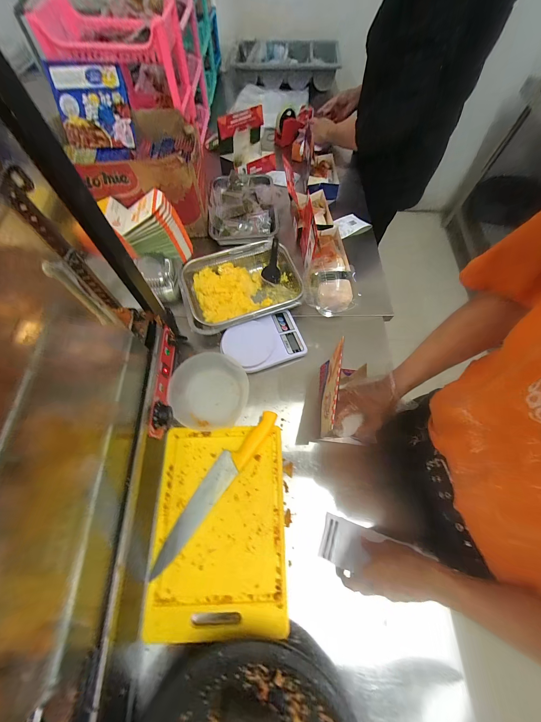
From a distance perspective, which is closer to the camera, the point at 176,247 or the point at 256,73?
the point at 176,247

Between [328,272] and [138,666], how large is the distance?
837 mm

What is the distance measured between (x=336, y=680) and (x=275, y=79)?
79.15 inches

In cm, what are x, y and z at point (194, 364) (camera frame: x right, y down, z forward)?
(-17.2, 0.8, 57.5)

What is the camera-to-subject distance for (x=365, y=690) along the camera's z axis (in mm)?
400

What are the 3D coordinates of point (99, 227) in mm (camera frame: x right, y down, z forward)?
(-232, -180, 342)

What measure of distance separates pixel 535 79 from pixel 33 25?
89.43 inches

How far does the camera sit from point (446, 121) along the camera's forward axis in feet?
2.91

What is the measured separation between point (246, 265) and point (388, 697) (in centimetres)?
90.9

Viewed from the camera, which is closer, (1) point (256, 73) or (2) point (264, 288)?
(2) point (264, 288)

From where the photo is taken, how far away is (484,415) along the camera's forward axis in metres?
0.28

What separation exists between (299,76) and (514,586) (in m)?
1.85

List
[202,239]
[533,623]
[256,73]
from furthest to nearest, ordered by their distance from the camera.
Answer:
[256,73] → [202,239] → [533,623]

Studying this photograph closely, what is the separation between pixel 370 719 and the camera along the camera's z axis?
386 millimetres

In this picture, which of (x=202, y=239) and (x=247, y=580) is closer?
(x=247, y=580)

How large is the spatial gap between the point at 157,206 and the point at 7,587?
0.71 metres

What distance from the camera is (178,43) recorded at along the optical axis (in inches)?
26.62

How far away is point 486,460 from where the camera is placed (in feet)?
0.98

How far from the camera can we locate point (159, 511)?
1.624ft

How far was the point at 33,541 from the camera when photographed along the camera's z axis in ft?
1.12

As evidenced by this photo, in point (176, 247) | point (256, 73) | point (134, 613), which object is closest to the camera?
point (134, 613)

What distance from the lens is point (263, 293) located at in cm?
70.8

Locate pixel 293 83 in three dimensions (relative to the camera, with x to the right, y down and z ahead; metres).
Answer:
(0.112, -1.333, 1.210)
